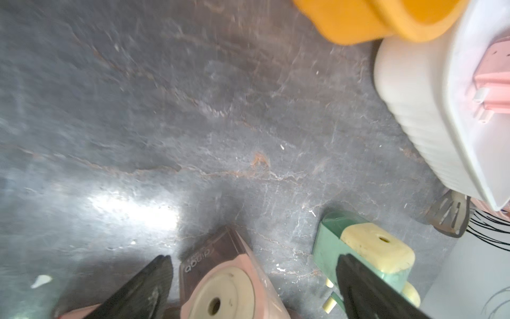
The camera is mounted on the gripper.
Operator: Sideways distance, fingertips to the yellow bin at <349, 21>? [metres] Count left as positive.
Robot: -0.062
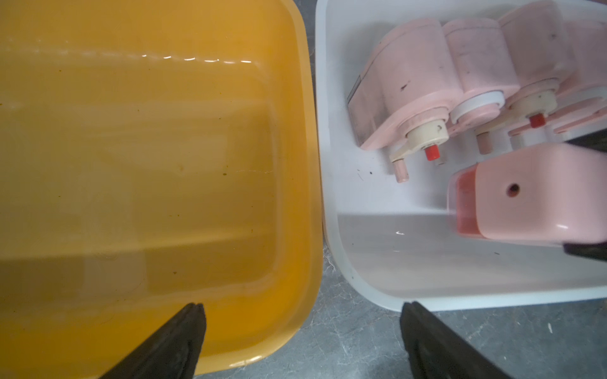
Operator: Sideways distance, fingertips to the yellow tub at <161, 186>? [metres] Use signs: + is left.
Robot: 0.123
